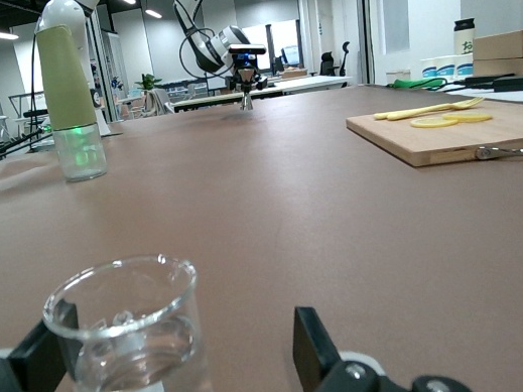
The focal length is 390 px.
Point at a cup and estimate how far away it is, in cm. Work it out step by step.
Position in the image: (136, 350)
Edge pixels: (62, 351), (201, 330)
Size in pixels = √((201 - 62)² + (351 - 330)²) = 141 px
True size ≈ 4.6 cm
Distance = focal length · true size / size in pixels = 390 · 4.6 / 141 = 12.7 cm
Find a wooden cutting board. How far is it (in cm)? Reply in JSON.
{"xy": [420, 146], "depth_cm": 42.4}
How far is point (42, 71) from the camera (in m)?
0.59
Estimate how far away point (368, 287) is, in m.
0.21
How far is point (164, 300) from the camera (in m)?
0.16
